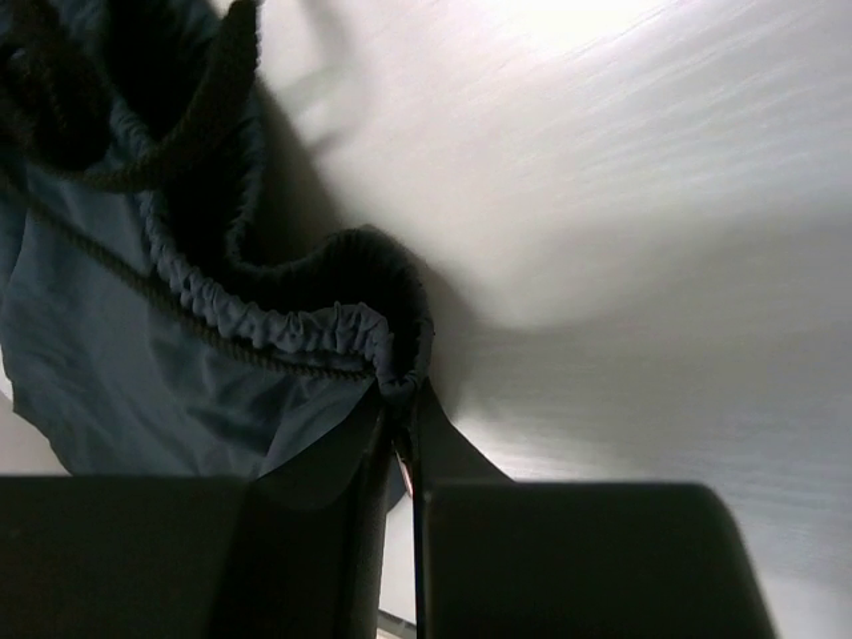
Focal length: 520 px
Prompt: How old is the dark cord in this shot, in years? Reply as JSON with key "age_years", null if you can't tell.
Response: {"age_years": null}

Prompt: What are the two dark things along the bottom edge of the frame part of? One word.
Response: gripper

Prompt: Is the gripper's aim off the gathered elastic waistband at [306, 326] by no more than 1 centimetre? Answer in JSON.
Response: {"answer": false}

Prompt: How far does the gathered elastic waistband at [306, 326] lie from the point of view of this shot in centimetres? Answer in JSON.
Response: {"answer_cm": 14.4}

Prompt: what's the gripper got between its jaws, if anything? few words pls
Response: gathered edge of dark fabric

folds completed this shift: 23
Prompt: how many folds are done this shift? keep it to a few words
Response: 23 folds

